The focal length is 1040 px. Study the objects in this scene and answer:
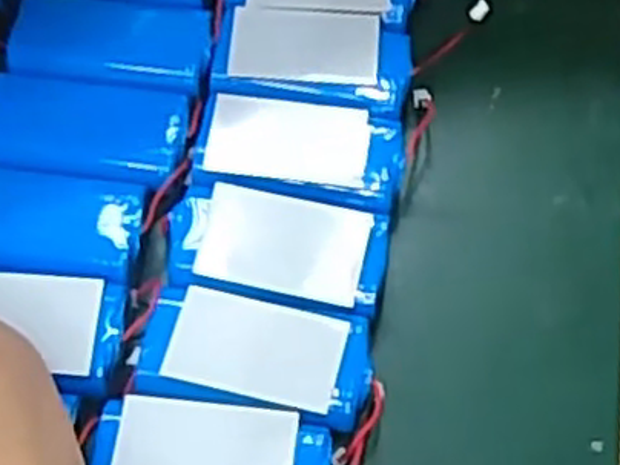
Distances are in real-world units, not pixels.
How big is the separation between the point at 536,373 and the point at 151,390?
0.399 feet

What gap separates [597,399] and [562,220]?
6.5 cm

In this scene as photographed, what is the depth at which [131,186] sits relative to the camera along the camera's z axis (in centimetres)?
34.2

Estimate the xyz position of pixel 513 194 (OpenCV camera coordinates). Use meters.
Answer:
(0.070, -0.013, 0.356)

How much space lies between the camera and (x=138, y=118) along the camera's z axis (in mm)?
352

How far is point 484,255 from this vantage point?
0.346m

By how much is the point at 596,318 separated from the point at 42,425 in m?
0.179

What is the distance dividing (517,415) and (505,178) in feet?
0.279

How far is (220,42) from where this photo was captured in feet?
1.198

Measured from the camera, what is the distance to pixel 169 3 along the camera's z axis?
0.375 meters

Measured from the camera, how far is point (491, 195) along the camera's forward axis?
356 mm

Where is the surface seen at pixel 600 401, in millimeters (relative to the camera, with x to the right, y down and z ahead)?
(92, 53, 321)

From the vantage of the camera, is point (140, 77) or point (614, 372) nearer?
point (614, 372)

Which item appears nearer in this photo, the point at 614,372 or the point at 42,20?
the point at 614,372

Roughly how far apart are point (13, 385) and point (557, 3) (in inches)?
9.80

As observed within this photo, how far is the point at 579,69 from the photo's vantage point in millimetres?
382

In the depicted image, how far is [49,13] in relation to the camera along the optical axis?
37.3 centimetres

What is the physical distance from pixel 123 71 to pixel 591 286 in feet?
0.571

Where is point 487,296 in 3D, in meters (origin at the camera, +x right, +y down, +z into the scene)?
(0.058, 0.021, 0.339)

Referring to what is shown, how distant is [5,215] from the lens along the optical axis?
13.26 inches

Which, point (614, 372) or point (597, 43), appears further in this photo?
point (597, 43)
